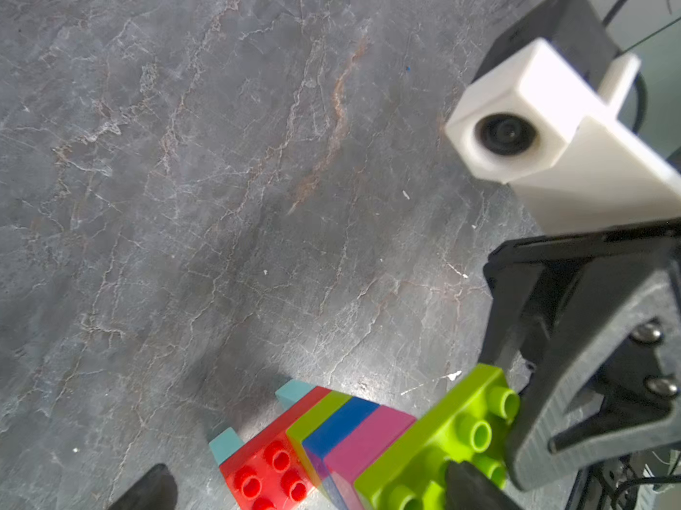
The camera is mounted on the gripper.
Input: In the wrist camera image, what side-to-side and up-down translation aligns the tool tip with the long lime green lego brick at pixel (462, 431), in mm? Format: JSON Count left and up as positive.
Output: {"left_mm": -50, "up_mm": 1}
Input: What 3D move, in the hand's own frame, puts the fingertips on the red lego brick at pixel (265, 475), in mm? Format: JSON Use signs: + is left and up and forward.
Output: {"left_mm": 21, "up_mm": -57, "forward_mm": 40}
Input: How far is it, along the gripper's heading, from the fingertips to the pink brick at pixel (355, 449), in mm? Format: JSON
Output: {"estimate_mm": 23}
